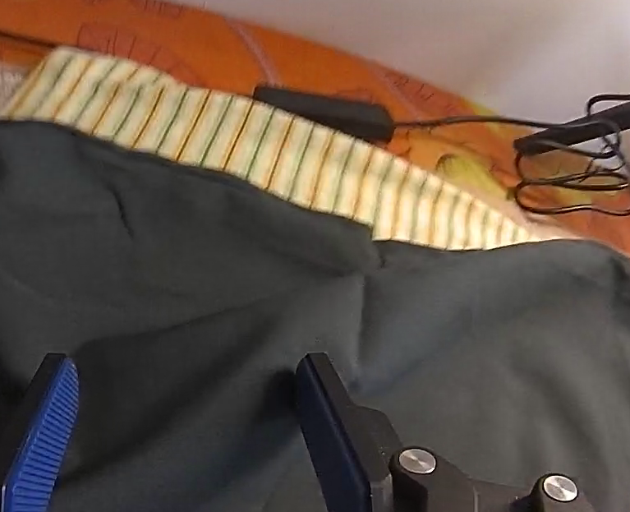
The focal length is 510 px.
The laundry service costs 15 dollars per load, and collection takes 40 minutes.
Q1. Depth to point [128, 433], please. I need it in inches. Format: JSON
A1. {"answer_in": 4.1}

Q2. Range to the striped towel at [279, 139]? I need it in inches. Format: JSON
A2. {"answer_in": 7.6}

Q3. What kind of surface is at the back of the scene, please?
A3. An orange patterned cloth

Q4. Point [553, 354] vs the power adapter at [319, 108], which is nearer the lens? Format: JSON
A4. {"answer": "point [553, 354]"}

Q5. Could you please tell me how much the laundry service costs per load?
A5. 15 dollars

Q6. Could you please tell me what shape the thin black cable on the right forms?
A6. Loose, coiled loops

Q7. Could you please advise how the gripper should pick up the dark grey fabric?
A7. Pinch a fold gently and lift slowly

